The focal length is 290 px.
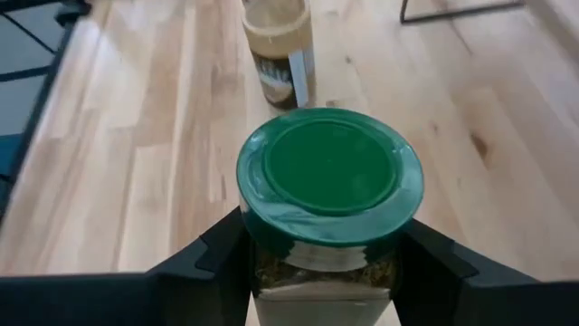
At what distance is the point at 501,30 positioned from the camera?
35.1 centimetres

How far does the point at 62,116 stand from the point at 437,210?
454mm

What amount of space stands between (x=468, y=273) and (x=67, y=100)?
48.3 centimetres

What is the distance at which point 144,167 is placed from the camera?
32.2 cm

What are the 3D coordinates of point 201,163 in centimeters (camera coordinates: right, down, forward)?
(-9.7, -0.2, 31.5)

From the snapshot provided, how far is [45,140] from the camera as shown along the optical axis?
36.0 cm

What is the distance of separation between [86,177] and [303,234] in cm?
35.2

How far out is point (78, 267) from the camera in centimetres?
27.6

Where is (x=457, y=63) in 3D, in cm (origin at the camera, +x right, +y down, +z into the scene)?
(19.1, -11.7, 33.5)

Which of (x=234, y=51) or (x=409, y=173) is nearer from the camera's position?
(x=409, y=173)

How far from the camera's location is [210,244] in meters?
0.071

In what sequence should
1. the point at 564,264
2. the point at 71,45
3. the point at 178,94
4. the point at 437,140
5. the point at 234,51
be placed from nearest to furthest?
the point at 564,264, the point at 437,140, the point at 178,94, the point at 234,51, the point at 71,45

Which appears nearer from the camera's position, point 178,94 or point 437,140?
point 437,140

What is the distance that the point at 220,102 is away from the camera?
1.156ft

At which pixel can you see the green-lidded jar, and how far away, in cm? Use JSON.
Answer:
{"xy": [330, 177], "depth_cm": 6.9}

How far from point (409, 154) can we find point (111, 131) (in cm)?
37.5

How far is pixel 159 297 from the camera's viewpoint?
3.7 cm

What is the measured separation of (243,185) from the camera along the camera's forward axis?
2.73 inches
